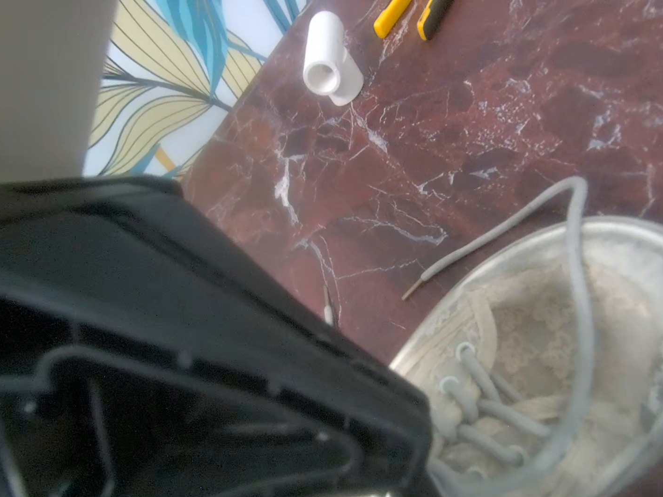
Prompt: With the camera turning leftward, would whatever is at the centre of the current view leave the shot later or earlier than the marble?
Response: later

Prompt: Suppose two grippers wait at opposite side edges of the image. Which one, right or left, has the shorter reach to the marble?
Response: right

